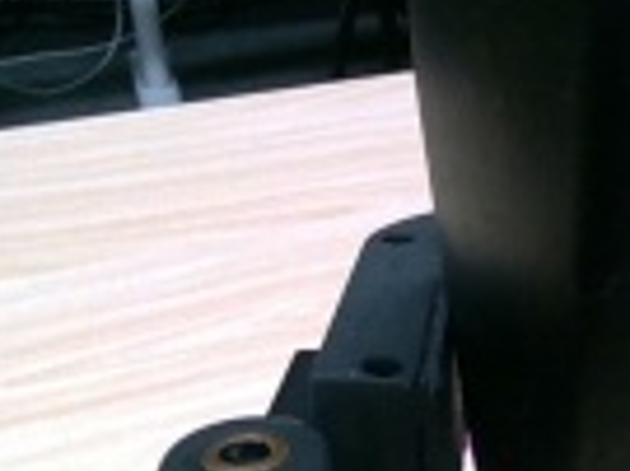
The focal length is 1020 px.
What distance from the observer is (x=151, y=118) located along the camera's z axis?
0.51 meters

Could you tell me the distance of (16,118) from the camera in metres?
1.77

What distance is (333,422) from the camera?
0.08 meters

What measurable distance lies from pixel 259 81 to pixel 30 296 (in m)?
1.53

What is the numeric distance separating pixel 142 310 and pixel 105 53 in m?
1.63

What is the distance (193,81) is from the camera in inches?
75.01

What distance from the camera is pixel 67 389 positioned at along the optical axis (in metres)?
0.36

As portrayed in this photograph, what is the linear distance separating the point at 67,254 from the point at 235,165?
0.09 m

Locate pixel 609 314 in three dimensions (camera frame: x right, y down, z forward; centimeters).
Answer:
(1.9, 0.5, 6.4)

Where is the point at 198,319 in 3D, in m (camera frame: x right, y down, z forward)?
(-0.041, 0.031, 0.391)

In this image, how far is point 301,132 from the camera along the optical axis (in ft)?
1.64

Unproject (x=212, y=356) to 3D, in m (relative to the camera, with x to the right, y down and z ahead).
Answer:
(-0.035, 0.043, 0.374)

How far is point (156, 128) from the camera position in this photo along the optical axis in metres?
0.51

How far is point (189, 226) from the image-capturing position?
43.9 centimetres

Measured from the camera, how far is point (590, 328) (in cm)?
6.5
